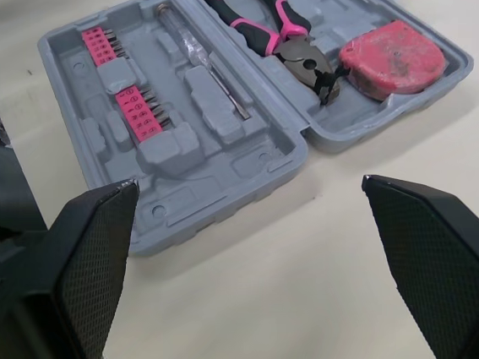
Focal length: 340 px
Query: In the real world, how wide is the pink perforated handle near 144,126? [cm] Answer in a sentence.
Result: The width across the pink perforated handle near 144,126 works out to 1.6 centimetres.
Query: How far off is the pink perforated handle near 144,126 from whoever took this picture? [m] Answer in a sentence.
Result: The z-distance from the camera to the pink perforated handle near 144,126 is 0.209 metres.
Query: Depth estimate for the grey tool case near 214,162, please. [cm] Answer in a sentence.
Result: The distance from the camera to the grey tool case near 214,162 is 19.9 centimetres.
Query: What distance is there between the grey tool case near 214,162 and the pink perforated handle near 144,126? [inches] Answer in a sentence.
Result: The pink perforated handle near 144,126 lies at a distance from the grey tool case near 214,162 of about 2.0 inches.
